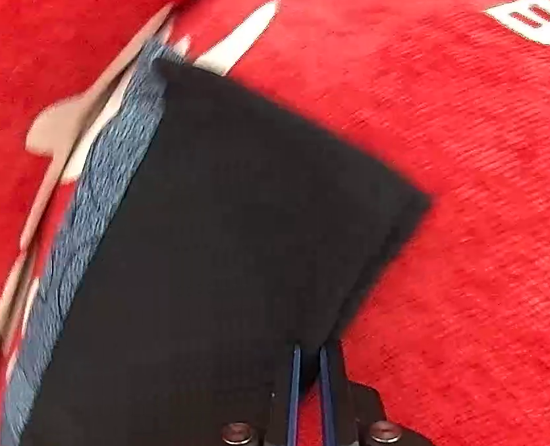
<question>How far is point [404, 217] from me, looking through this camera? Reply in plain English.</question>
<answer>About 0.118 metres.</answer>
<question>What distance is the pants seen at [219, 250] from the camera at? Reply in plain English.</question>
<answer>I'd say 0.147 metres.</answer>
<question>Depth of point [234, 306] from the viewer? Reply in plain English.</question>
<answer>The camera is 0.137 metres from point [234, 306].</answer>
